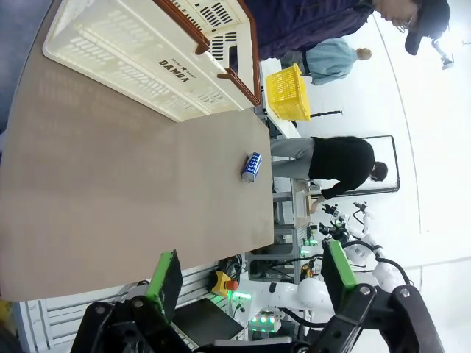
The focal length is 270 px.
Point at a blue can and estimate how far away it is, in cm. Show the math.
Position in the image: (251, 169)
Opposite edges: (246, 182), (256, 152)
Apparent size = √((256 − 246)² + (182 − 152)²) = 32 px
True size ≈ 12.3 cm
Depth = focal length × true size / apparent size = 270 × 12.3 / 32 = 103.8 cm
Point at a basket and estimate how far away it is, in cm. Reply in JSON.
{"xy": [287, 92], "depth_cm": 147.1}
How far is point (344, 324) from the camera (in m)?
0.097
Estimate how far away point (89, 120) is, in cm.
38.2
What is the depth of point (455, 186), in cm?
357.8
